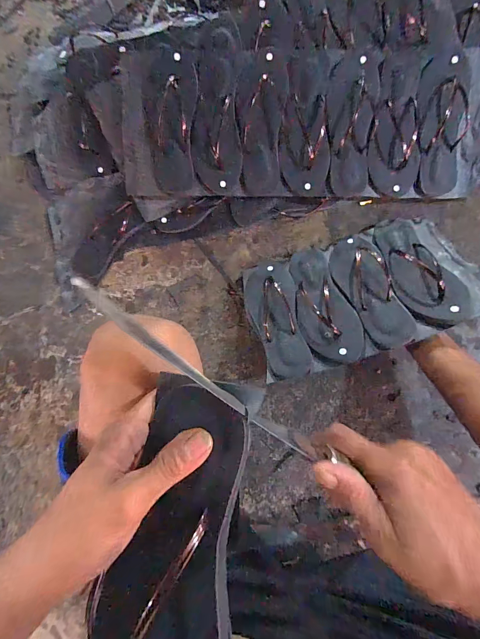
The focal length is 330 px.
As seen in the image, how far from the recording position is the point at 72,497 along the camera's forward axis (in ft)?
0.671

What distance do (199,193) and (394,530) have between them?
673 millimetres

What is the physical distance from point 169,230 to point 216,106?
263mm

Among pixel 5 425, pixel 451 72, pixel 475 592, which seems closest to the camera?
pixel 475 592

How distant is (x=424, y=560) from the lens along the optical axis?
211 millimetres

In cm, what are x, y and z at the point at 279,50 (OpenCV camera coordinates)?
(7.5, -50.9, 61.6)

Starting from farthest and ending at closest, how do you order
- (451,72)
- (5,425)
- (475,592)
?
(5,425) → (451,72) → (475,592)

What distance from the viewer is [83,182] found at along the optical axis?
742 mm

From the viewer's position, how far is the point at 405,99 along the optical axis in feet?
2.053

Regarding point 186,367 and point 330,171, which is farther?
point 330,171

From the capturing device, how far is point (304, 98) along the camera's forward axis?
0.628 metres

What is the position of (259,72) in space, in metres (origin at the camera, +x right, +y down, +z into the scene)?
(0.037, -0.468, 0.617)

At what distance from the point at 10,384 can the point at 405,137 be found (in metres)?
0.947

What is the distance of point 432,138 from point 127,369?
2.333 feet

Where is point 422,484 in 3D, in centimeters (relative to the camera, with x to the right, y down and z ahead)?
(12.6, 11.4, 22.5)

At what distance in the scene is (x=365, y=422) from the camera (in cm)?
62.3

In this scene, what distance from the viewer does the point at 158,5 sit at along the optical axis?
0.841 m

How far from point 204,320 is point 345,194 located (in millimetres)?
400

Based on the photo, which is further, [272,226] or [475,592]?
[272,226]

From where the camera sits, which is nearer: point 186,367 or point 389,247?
point 186,367

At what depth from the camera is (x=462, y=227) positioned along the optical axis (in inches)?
26.01

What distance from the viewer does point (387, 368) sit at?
625mm

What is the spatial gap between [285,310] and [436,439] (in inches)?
14.73
